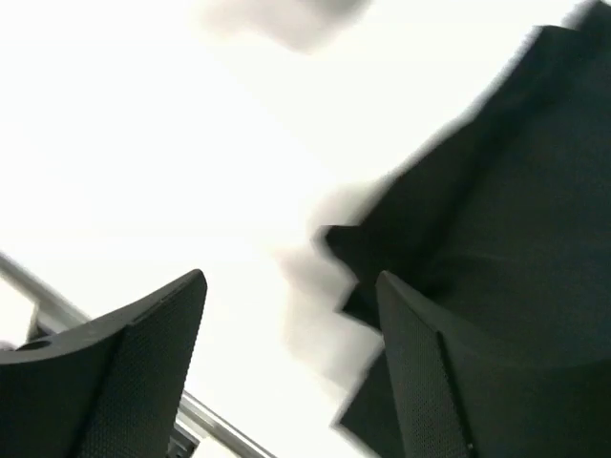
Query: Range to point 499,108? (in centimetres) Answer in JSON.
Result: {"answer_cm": 18.9}
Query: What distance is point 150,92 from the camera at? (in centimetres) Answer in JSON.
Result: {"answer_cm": 25.6}
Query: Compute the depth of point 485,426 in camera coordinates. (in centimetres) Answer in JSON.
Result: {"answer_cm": 6.2}
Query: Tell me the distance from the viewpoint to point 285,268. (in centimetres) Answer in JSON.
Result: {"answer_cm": 26.3}
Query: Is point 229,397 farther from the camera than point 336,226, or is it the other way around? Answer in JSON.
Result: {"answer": "point 229,397"}
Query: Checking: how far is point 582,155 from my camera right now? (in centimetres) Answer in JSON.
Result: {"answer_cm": 18.3}
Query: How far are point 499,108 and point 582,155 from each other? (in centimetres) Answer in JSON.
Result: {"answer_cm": 4.6}
